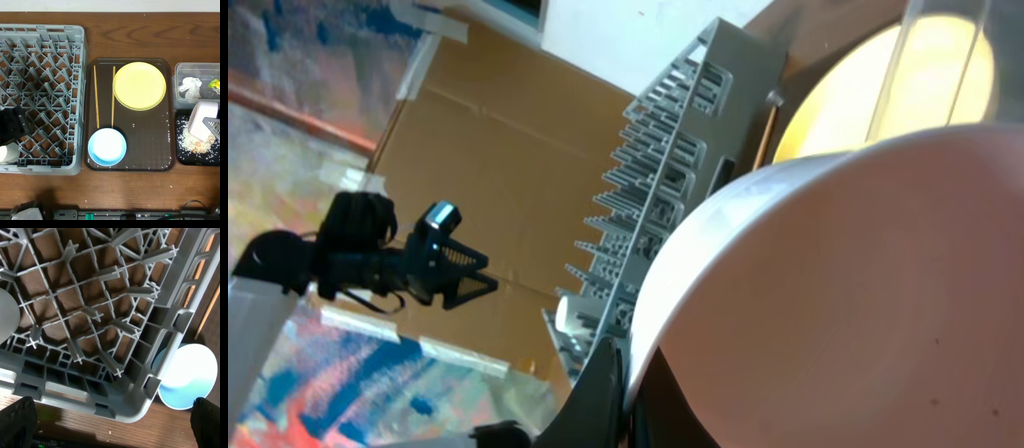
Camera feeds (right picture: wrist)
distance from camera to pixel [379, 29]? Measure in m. Roughly 1.000 m
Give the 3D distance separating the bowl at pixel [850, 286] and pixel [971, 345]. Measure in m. Roughly 0.037 m
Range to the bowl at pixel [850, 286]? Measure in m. Roughly 0.125 m
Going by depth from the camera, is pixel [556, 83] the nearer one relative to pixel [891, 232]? No
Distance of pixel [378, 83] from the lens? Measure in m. Roughly 1.006 m
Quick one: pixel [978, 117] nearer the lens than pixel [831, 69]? Yes
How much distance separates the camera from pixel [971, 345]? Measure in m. Roughly 0.119 m
